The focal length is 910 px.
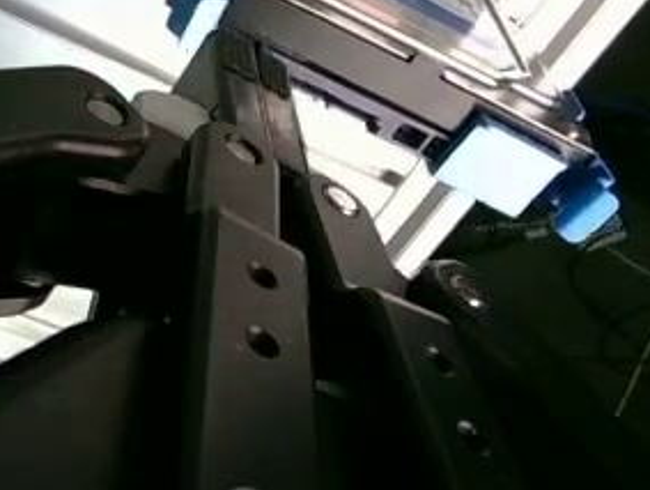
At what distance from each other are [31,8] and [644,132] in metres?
1.222

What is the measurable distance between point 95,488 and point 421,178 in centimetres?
36.8

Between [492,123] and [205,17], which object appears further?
[492,123]

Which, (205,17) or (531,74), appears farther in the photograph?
(531,74)

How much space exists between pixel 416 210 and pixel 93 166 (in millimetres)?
345

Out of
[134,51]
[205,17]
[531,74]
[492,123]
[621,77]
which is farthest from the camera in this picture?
[621,77]

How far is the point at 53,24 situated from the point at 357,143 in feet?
0.475

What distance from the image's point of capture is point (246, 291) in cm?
9.3

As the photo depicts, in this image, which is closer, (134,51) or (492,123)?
(492,123)

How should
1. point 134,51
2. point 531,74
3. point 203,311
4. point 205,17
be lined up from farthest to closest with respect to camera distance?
point 134,51 → point 531,74 → point 205,17 → point 203,311

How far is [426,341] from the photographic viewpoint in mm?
103

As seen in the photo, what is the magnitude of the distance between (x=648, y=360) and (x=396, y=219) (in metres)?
1.398

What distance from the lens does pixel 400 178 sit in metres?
0.430

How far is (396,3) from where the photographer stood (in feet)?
0.765

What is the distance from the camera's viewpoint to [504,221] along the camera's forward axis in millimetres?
1513

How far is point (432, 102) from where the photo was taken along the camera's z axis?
224 millimetres

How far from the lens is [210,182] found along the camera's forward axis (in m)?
0.113

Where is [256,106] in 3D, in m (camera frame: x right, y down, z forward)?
(-0.011, -0.022, 0.146)

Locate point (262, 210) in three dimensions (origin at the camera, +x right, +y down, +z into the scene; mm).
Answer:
(-8, -4, 116)

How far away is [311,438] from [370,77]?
0.488 ft

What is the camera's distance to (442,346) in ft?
0.341

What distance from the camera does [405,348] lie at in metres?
0.099

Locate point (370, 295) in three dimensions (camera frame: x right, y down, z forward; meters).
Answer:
(0.005, 0.006, 0.107)
